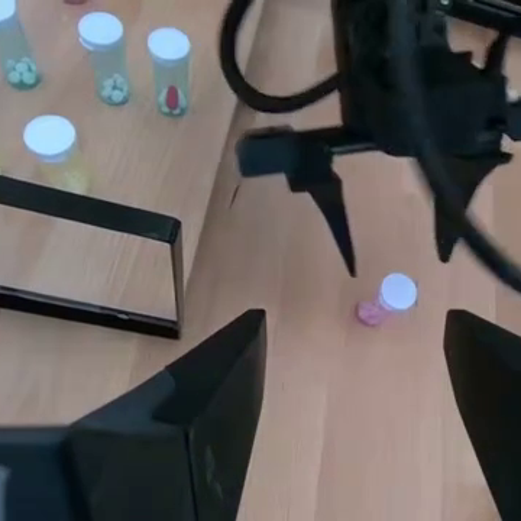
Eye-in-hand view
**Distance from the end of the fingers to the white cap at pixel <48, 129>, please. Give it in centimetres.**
23.8 cm.

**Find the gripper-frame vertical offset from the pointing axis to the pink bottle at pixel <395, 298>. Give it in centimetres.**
8.4 cm down.

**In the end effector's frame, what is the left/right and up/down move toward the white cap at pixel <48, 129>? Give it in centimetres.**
16.0 cm left, 3.2 cm up.

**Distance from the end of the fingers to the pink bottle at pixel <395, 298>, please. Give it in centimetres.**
22.0 cm.

